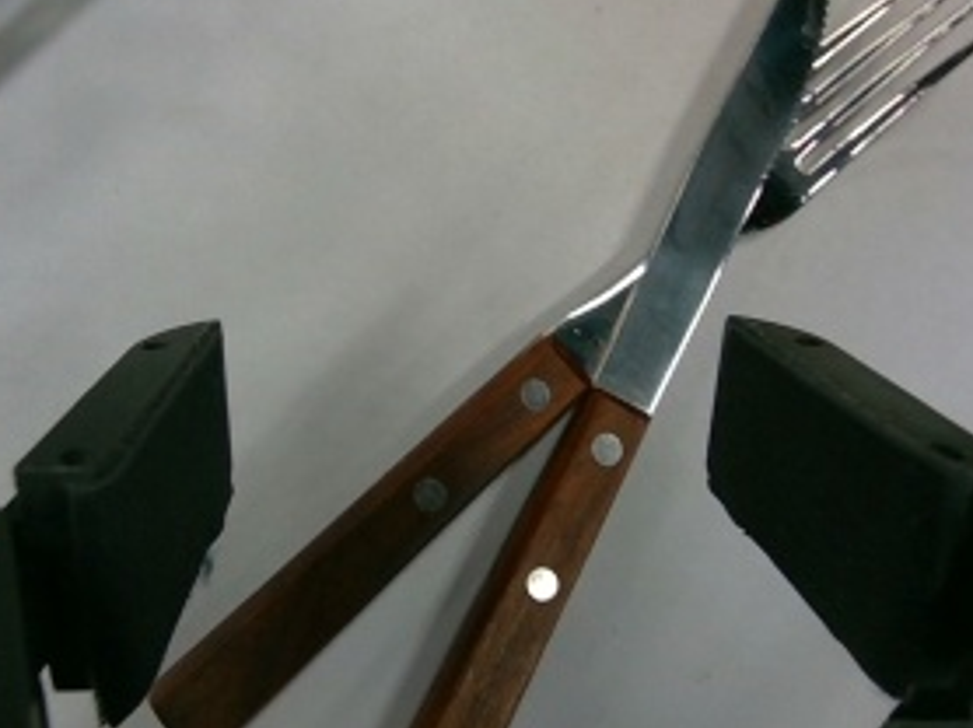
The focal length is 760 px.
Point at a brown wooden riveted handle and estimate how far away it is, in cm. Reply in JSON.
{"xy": [229, 673], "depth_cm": 13.2}
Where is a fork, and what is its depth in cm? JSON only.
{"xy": [852, 106], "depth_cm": 16.2}
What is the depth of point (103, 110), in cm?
14.5
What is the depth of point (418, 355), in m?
0.149
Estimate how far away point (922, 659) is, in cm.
6.7
